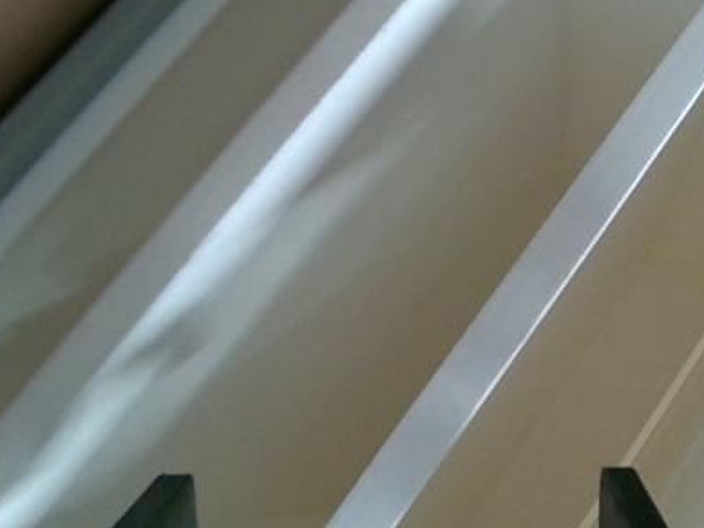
pixel x=91, y=174 depth estimate = 21.6 cm
pixel x=163, y=6 depth from viewpoint = 21.9 cm
pixel x=683, y=56 distance from viewpoint = 16.0 cm
camera proximity pixel x=42, y=167 vs pixel x=688, y=230 = pixel x=42, y=167
closer to camera (pixel x=666, y=351 vs pixel x=259, y=201) = pixel x=259, y=201
distance from pixel x=666, y=351 to pixel x=688, y=230 = 9.6 cm
